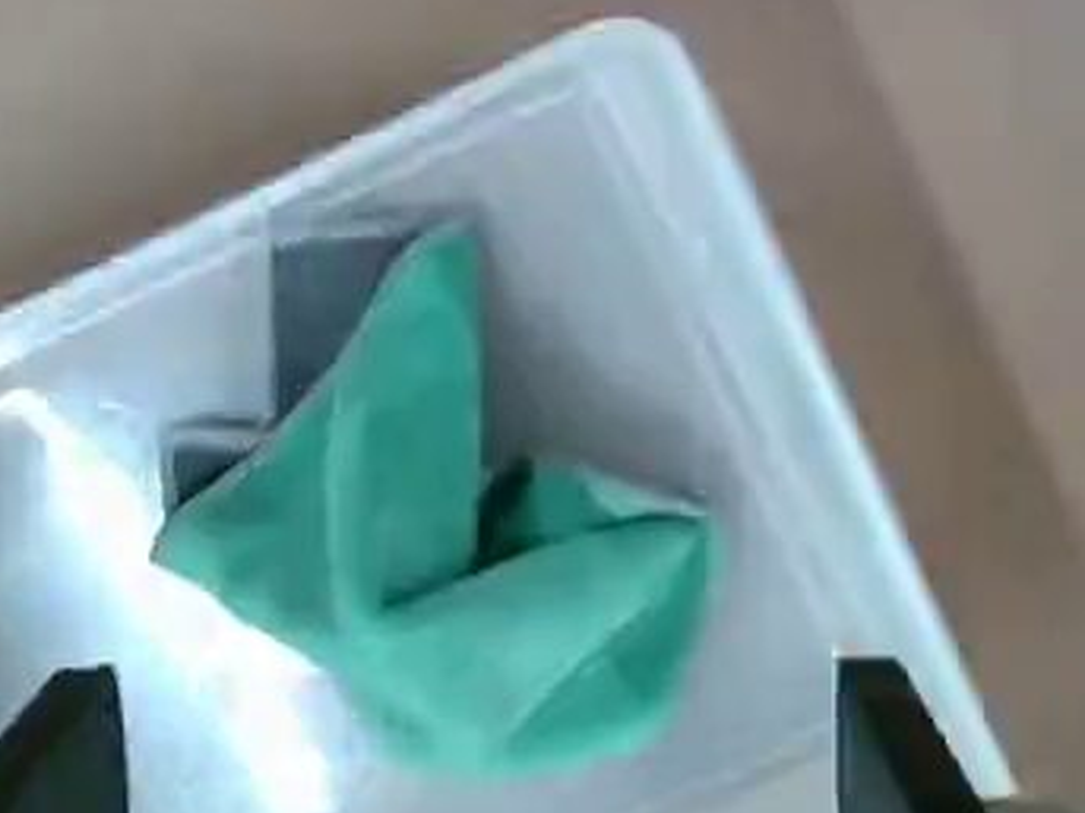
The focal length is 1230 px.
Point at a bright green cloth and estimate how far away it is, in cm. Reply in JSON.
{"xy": [507, 624], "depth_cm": 30.1}
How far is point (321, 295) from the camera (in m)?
0.327
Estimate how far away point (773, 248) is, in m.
0.337
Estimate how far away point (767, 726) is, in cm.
36.2
